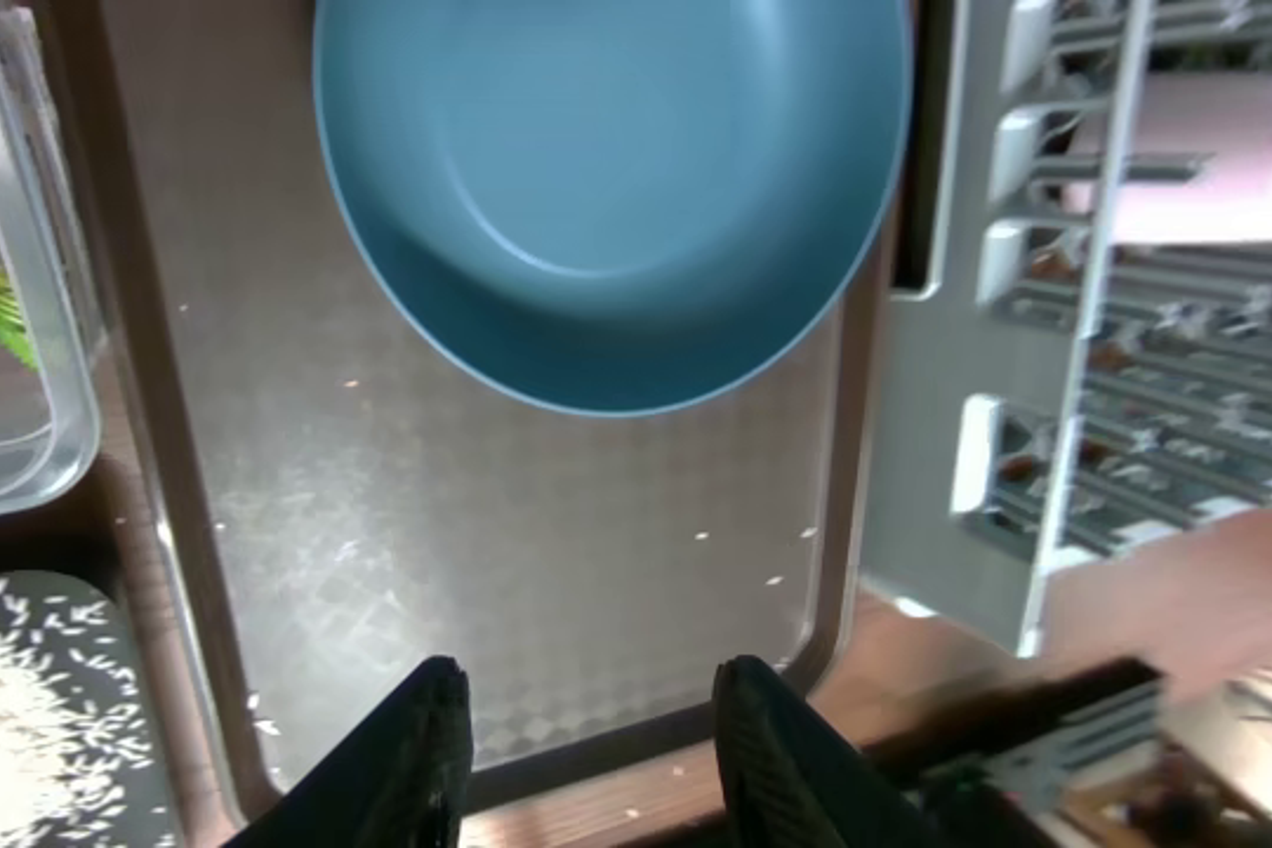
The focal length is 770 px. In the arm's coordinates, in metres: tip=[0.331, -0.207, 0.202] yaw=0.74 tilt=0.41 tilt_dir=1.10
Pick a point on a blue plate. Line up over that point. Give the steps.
Blue plate: pixel (613, 161)
Going straight down, the gripper lands at: (365, 352)
Error right in the picture ≈ 0.095 m
Error up in the picture ≈ 0.067 m
Picture right, in the arm's axes = (cos(yaw), sin(yaw)) = (cos(0.74), sin(0.74)) = (0.738, 0.674)
Picture up, in the arm's axes = (-sin(yaw), cos(yaw)) = (-0.674, 0.738)
Move = error right * picture right + error up * picture up = 0.095 * (0.738, 0.674) + 0.067 * (-0.674, 0.738) = (0.025, 0.113) m
New position = tip + move = (0.331, -0.207) + (0.025, 0.113) = (0.356, -0.094) m
Length of the move = sqrt(0.025^2 + 0.113^2) = 0.116 m
Already lined up (within 0.02 m)? 0.116 >= 0.02, so no
